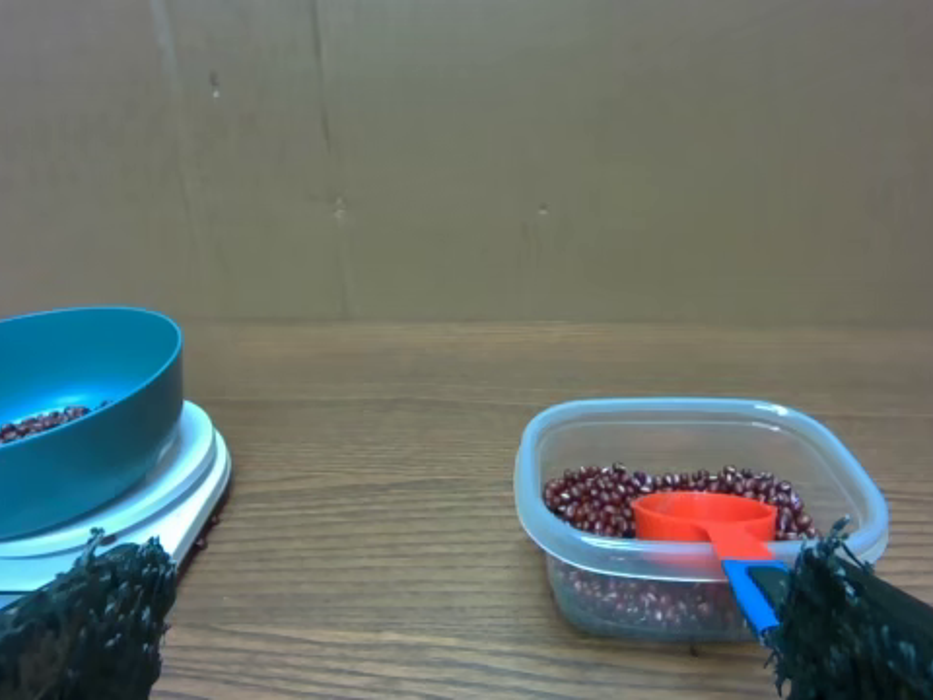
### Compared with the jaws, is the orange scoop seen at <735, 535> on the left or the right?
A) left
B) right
B

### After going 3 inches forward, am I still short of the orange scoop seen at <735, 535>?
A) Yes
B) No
A

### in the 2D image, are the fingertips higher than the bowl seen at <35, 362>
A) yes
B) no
B

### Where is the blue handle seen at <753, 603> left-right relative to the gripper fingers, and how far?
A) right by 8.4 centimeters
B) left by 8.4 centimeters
A

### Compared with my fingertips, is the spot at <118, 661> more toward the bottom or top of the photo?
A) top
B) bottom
B

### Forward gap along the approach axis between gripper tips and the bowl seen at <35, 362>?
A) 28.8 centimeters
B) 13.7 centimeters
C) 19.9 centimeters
A

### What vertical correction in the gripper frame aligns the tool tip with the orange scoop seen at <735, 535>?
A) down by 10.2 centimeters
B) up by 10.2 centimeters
A

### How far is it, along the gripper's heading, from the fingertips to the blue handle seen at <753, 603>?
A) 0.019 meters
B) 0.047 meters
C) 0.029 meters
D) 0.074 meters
D

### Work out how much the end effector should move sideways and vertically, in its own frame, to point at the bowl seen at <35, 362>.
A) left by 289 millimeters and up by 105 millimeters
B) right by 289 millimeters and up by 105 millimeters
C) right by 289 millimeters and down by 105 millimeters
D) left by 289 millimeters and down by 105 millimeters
D

